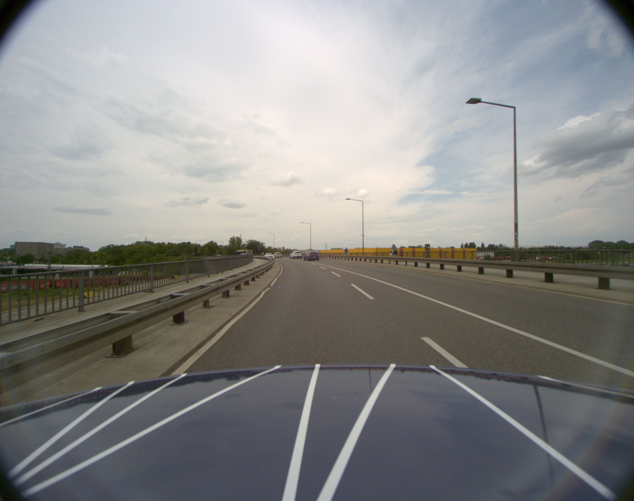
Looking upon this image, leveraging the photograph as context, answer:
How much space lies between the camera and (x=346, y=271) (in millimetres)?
16122

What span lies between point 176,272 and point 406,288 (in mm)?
9294

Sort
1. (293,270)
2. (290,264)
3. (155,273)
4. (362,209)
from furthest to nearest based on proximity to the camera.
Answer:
(362,209) → (290,264) → (293,270) → (155,273)

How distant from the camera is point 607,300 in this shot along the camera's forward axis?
5.57 metres

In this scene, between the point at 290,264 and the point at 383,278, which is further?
the point at 290,264

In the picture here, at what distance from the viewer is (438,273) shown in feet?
39.8

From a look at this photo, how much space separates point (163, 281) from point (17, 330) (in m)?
4.19

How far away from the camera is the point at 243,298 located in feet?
25.9

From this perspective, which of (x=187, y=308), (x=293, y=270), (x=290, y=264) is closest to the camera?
(x=187, y=308)

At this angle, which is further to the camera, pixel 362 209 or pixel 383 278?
pixel 362 209

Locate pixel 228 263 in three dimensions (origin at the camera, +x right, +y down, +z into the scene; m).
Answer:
(-6.44, 0.75, 15.93)

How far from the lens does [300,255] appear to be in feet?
153

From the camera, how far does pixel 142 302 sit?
6.89 m

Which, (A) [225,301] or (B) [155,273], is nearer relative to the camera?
(A) [225,301]

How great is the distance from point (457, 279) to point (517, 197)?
223 inches

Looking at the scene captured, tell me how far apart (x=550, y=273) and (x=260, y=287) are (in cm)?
1053

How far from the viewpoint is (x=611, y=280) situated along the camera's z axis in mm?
5630

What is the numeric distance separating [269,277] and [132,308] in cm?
800

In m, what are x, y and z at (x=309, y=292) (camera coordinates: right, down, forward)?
(-0.37, 1.57, 8.79)

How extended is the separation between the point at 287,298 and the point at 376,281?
4771 mm

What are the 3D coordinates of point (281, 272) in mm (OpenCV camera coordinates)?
(-2961, 1563, 17876)

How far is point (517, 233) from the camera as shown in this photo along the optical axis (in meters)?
11.4

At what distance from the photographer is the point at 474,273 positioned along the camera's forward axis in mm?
11526
